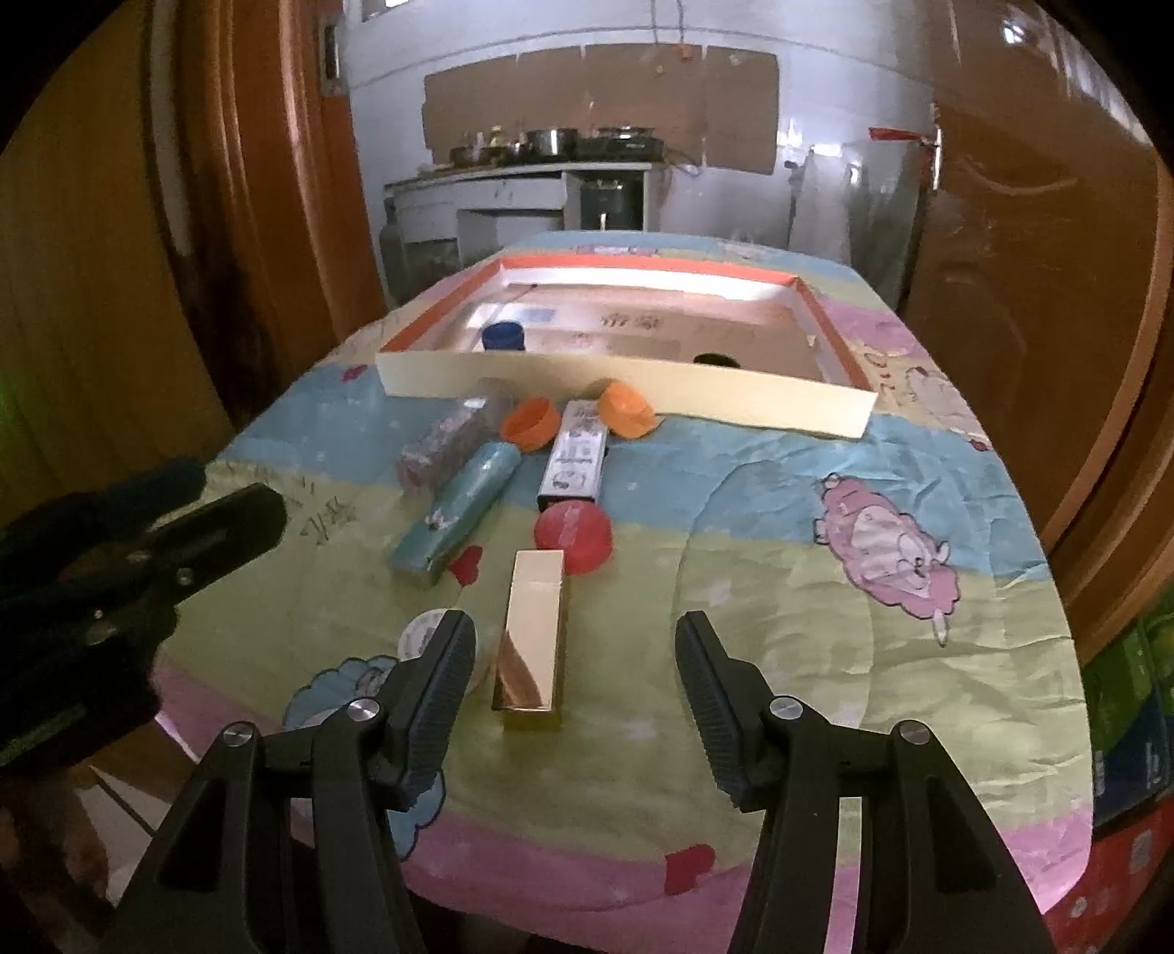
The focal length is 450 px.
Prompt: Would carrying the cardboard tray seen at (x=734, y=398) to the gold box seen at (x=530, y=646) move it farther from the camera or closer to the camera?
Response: Closer

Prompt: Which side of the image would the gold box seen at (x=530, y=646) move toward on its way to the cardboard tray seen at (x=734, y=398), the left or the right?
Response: Right

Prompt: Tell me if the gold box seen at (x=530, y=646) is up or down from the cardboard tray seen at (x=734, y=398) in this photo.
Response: Down

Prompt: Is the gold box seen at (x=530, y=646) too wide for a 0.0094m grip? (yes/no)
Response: Yes

